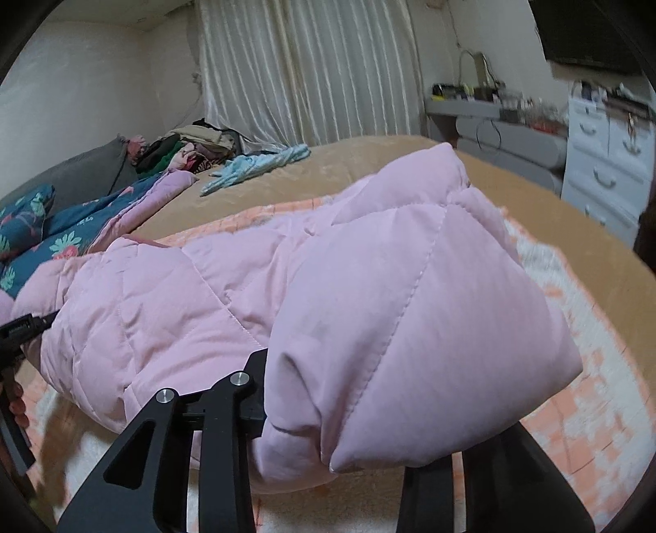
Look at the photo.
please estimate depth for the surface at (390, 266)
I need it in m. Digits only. 0.06
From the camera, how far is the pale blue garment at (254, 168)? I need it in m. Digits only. 0.95
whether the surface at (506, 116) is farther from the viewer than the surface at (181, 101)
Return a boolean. False
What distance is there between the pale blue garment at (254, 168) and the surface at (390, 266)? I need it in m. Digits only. 1.02
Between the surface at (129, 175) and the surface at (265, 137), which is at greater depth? surface at (265, 137)
